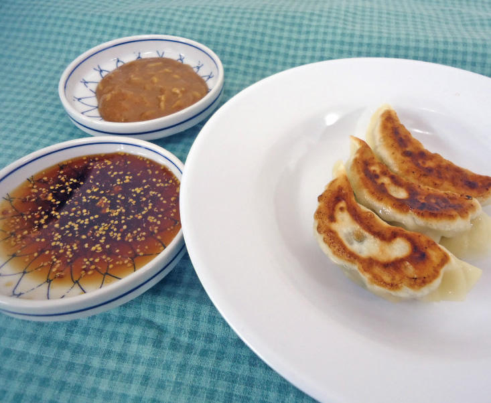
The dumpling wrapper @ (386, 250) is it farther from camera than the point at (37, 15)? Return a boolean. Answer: False
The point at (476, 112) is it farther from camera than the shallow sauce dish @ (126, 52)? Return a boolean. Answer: False
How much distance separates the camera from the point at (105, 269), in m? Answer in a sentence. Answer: The point at (105, 269) has a depth from the camera of 0.222 m.
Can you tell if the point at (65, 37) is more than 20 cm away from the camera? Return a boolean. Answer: True
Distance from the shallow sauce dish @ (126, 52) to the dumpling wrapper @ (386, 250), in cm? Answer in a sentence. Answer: Measured in 3D, the distance from the dumpling wrapper @ (386, 250) to the shallow sauce dish @ (126, 52) is 22.8 cm.
